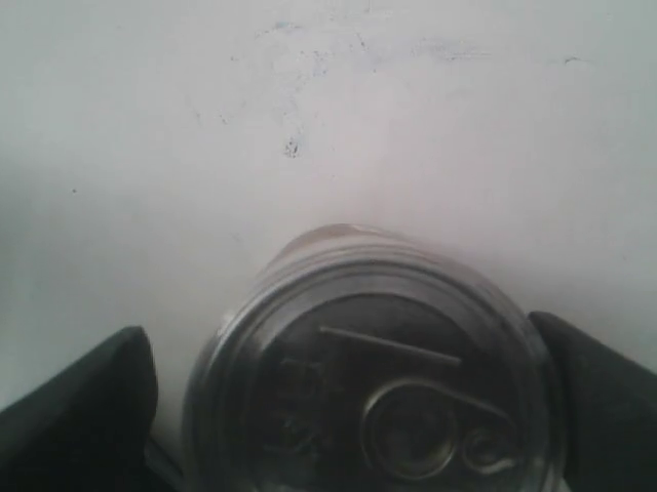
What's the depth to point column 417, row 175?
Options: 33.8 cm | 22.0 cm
22.0 cm
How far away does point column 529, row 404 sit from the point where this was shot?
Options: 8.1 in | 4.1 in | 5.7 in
4.1 in
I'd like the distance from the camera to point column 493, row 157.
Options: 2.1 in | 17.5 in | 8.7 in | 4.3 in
8.7 in
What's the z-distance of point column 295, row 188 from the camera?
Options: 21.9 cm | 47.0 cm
21.9 cm
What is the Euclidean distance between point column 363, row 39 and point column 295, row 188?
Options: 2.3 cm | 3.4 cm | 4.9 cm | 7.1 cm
7.1 cm
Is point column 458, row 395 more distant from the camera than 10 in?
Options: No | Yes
No
